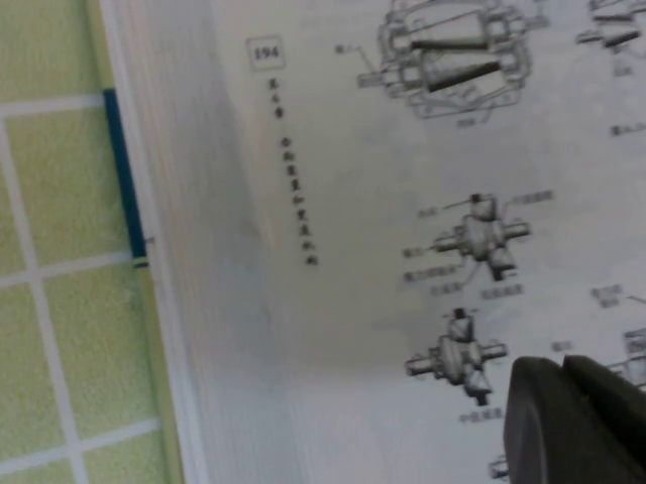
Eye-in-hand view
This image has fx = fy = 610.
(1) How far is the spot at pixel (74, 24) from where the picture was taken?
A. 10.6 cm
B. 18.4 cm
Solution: B.
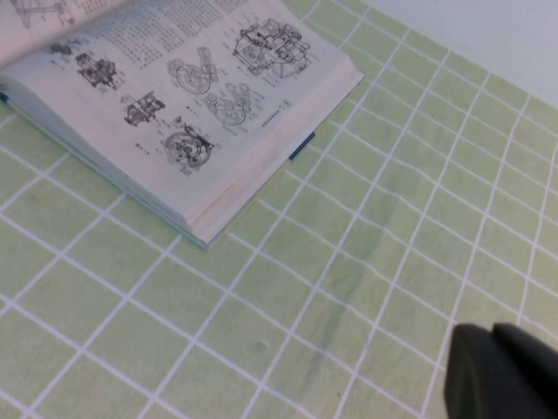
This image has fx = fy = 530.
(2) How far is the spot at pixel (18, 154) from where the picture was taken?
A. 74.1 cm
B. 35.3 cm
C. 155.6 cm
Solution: B.
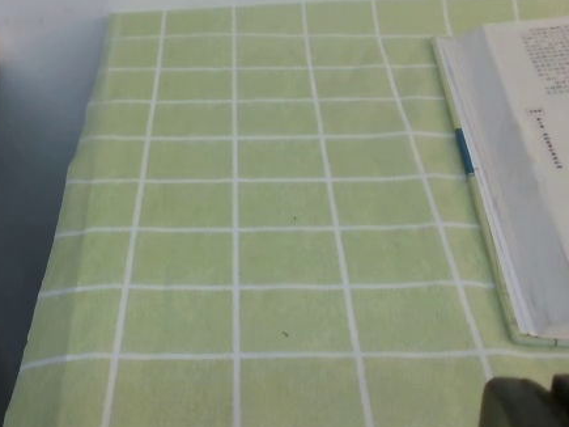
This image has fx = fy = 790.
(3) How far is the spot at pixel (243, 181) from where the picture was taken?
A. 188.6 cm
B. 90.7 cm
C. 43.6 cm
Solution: C.
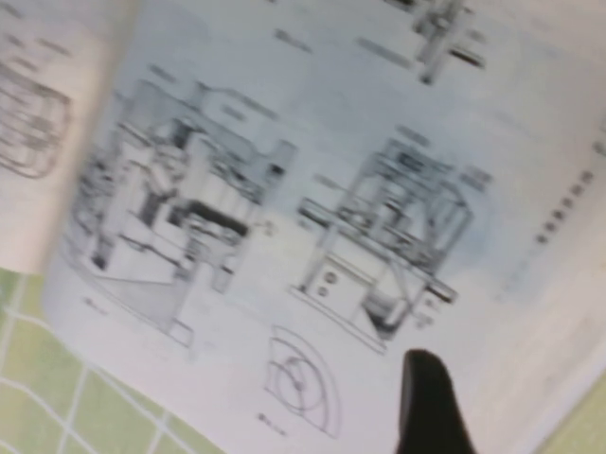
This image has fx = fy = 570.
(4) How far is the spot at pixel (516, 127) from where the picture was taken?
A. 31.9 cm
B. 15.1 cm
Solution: B.
